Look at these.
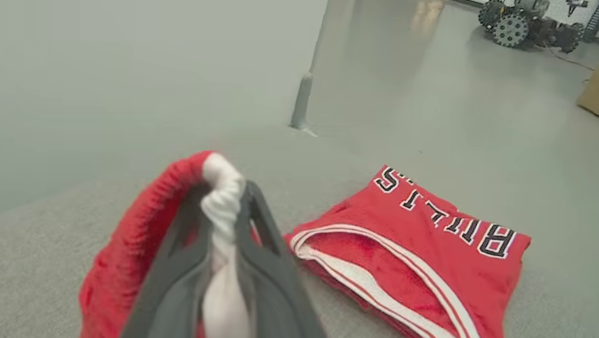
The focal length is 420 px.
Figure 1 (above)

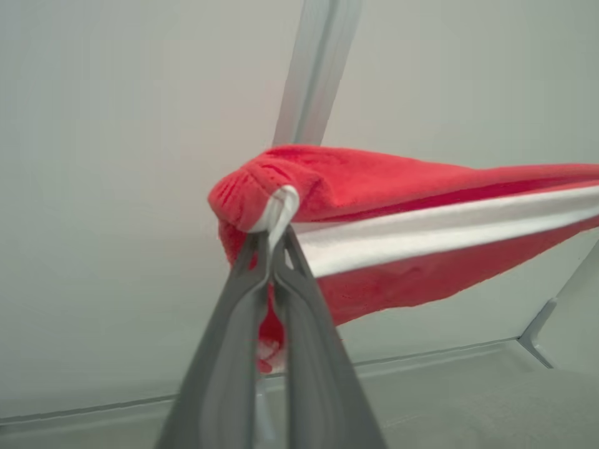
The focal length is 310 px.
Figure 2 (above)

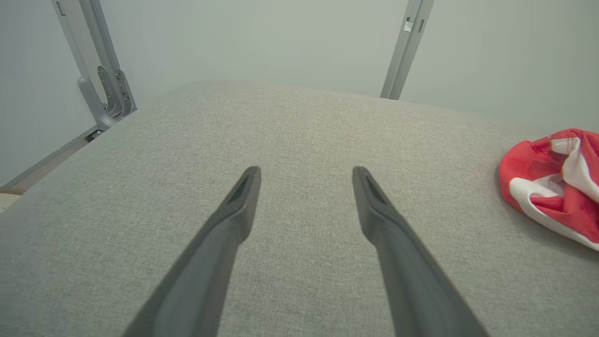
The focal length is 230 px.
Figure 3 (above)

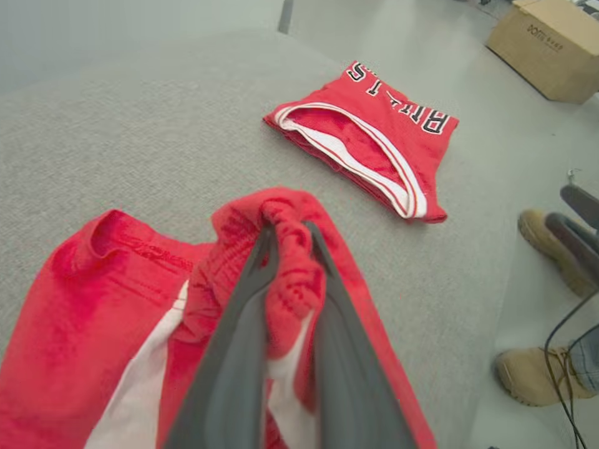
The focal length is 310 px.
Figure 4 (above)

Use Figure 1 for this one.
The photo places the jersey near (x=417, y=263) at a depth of 38cm.
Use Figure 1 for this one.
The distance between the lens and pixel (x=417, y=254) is 39cm.
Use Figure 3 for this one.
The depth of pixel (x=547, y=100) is 74cm.
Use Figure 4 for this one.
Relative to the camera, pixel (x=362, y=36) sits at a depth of 162cm.
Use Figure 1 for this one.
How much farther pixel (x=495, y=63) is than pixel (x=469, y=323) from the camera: 224cm.
